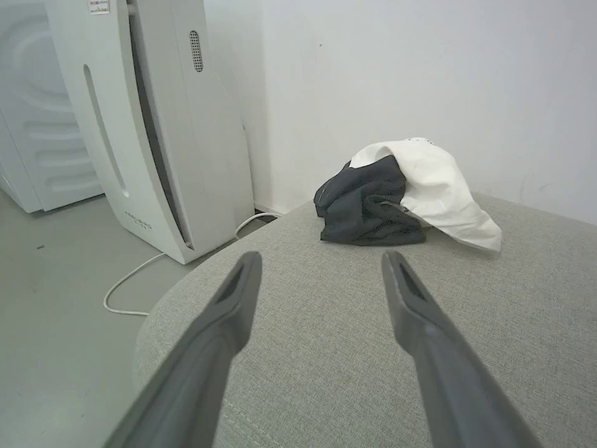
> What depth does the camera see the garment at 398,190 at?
348 mm.
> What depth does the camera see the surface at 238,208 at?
1137 mm.
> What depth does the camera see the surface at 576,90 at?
474 mm.
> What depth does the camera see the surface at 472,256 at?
315 mm.
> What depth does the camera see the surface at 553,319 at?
231 mm.
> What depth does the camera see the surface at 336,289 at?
298 mm.
